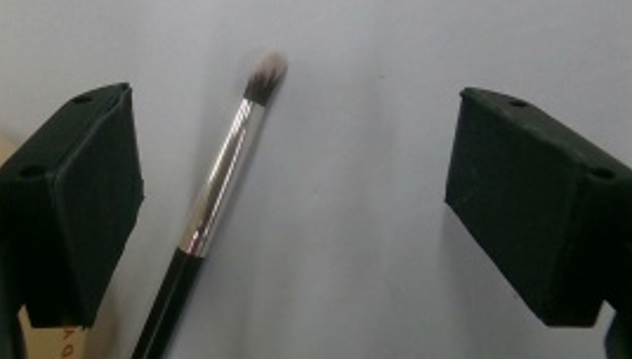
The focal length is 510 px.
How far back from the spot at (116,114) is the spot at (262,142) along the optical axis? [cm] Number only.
4.0

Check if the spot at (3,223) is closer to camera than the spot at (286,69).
yes

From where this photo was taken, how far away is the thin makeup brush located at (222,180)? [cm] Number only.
13.0

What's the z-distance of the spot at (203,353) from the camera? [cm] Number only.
13.1

